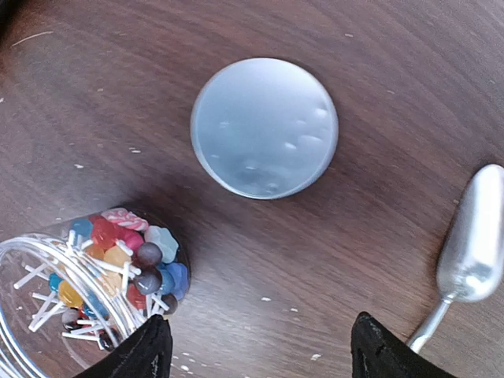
> The lid at column 265, row 128: nearer than 9 inches to the end effector's fingertips?
Yes
